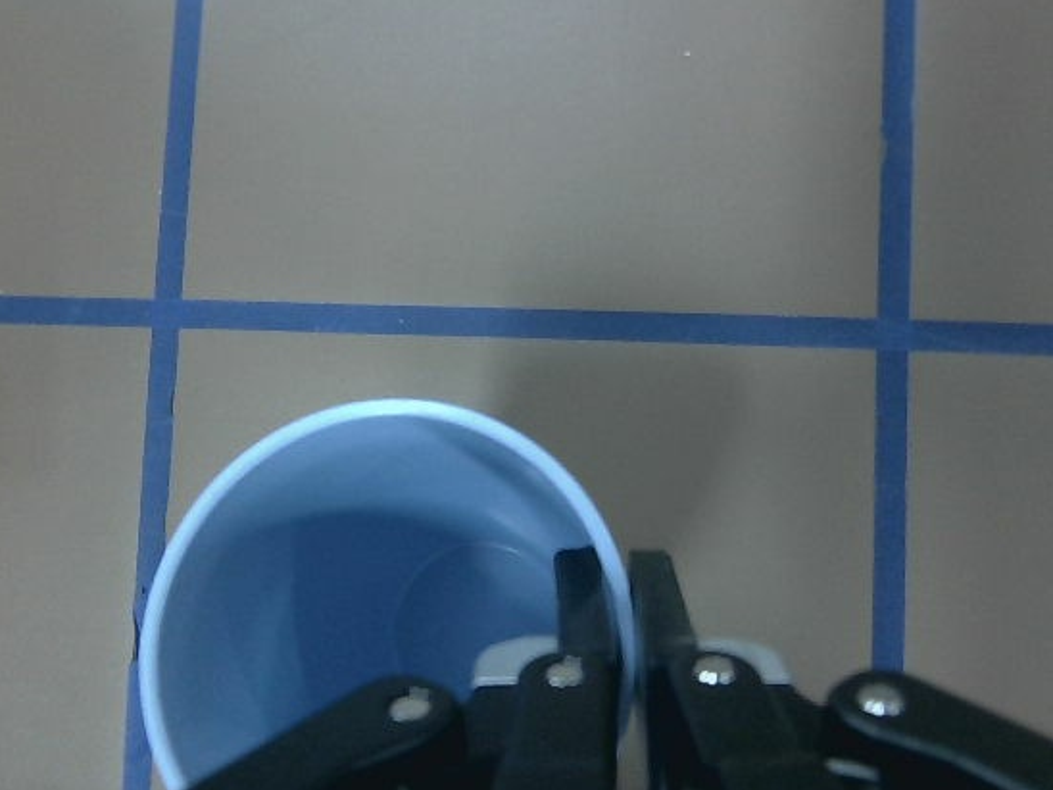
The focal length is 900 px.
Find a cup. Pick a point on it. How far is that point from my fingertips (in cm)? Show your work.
Where the fingertips would meet: at (616, 609), depth: about 15.9 cm
Cup: at (385, 537), depth: about 21.6 cm
Ahead = object depth - fingertip depth = 21.6 - 15.9 = 5.7 cm
Right of the fingertips: about -5.1 cm
Down from the fingertips: about -0.3 cm
Total distance = sqrt(ahead^2 + right^2 + down^2) = sqrt(5.7^2 + (-5.1)^2 + (-0.3)^2) = 7.7 cm
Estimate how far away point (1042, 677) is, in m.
0.270
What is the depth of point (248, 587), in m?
0.176
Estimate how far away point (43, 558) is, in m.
0.304
